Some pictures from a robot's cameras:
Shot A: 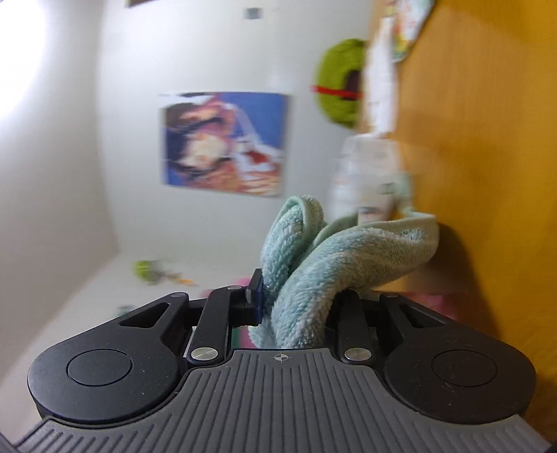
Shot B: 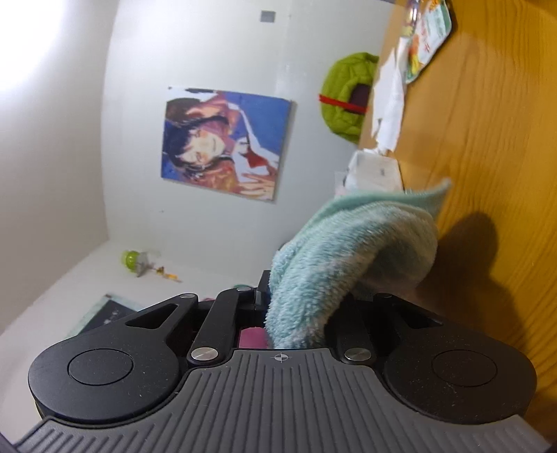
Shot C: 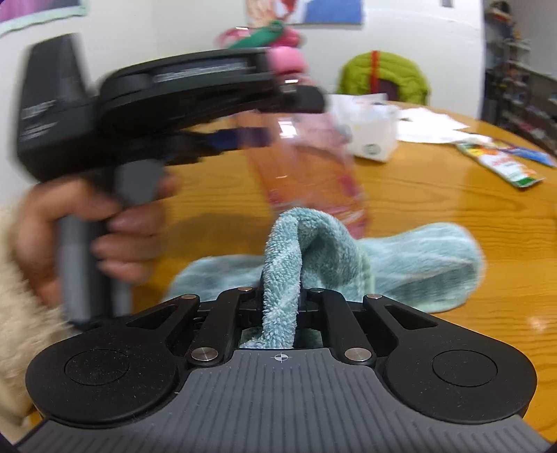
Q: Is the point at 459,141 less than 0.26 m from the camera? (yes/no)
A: no
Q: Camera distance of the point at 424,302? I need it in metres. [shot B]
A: 0.20
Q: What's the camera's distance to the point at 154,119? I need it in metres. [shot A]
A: 1.60
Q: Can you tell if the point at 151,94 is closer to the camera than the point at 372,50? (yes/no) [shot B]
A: no
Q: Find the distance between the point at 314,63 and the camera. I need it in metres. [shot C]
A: 1.35
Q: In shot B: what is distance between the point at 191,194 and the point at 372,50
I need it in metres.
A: 1.56
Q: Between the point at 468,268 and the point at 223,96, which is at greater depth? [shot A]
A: point at 223,96
